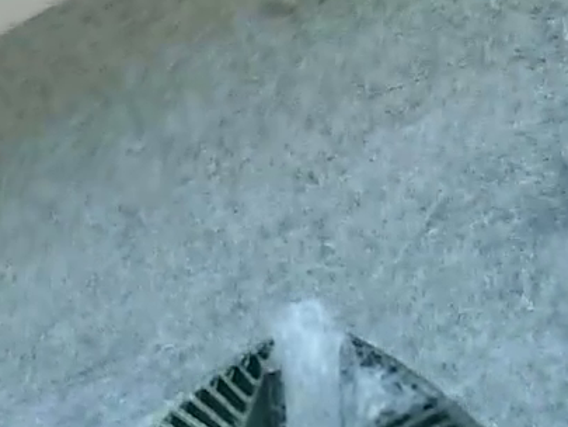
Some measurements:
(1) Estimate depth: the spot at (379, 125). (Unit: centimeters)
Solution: 29.9 cm
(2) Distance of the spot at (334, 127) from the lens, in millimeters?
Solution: 309 mm
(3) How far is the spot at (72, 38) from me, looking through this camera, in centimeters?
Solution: 43.4 cm
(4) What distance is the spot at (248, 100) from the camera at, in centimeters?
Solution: 34.1 cm
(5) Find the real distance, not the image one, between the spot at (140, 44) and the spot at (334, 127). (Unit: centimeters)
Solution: 15.7 cm
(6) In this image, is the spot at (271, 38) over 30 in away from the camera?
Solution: no
